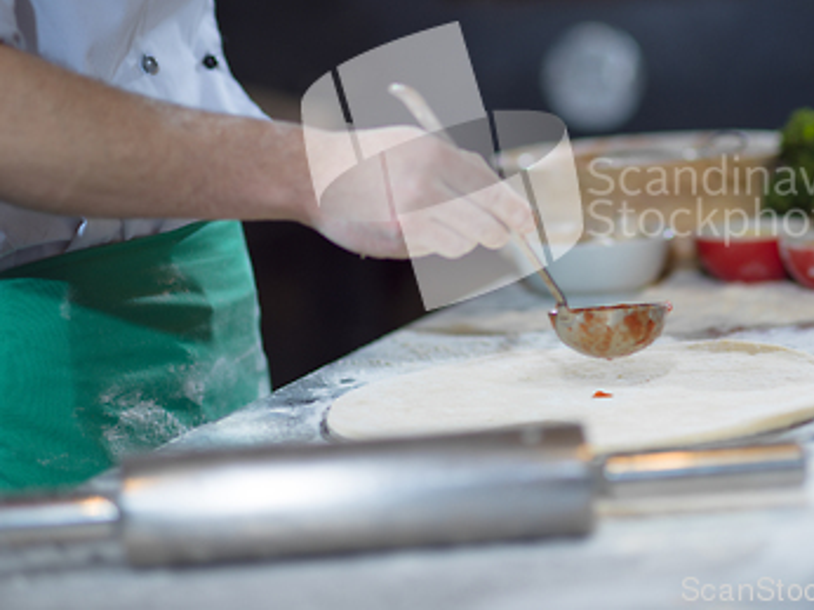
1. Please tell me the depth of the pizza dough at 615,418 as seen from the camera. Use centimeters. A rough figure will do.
89
